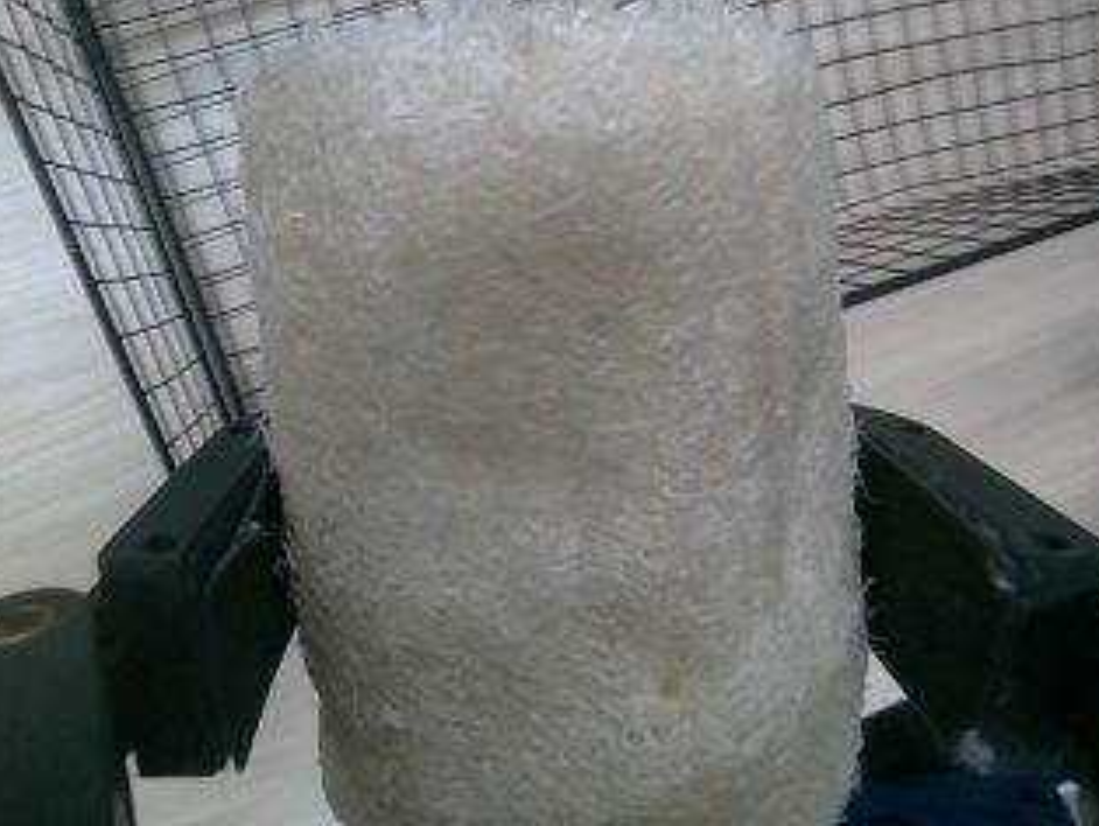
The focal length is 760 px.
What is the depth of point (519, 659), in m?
0.069
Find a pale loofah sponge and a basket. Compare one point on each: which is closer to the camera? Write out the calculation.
Pale loofah sponge: pixel (537, 173), depth ≈ 6.0 cm
Basket: pixel (1030, 99), depth ≈ 28.6 cm
Depths: 6.0 < 28.6
Closer: pale loofah sponge
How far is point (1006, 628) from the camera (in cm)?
6.6
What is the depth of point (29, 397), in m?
0.239
